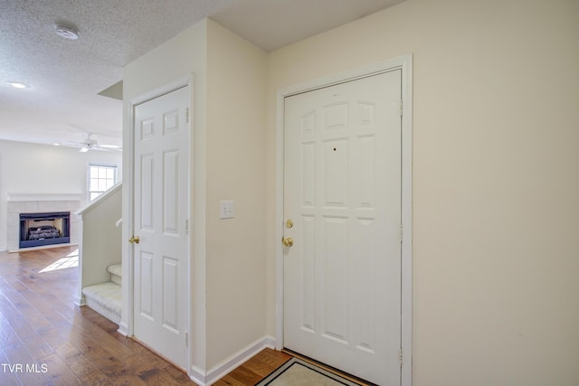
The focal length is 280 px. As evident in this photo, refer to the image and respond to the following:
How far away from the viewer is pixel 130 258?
7.94 ft

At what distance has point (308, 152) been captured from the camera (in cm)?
209

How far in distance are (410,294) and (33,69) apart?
12.0 ft

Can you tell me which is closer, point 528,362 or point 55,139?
point 528,362

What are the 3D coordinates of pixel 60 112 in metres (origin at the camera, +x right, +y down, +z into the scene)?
(-3.30, -1.16, 3.96)

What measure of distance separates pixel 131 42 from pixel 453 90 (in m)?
2.26

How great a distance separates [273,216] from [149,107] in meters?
1.37

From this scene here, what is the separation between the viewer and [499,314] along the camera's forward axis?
4.68ft

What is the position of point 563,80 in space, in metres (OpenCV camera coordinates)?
(1.28, -0.52, 1.29)

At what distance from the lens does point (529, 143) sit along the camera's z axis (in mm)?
1353

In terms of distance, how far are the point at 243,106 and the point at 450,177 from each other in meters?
1.50

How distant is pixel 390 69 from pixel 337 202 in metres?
0.92

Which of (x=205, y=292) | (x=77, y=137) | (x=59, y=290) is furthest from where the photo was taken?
(x=77, y=137)

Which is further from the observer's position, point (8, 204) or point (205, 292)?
point (8, 204)

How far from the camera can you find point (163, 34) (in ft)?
6.60

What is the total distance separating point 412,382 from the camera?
1.66m

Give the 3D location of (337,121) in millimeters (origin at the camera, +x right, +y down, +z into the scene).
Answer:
(343, -506, 1951)

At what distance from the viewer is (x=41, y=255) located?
5746 millimetres

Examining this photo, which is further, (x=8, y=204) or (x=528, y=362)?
(x=8, y=204)

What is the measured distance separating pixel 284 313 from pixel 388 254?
101cm

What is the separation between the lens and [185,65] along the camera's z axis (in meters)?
1.99

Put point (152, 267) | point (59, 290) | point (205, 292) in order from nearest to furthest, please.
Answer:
point (205, 292), point (152, 267), point (59, 290)

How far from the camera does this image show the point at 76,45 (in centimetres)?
215
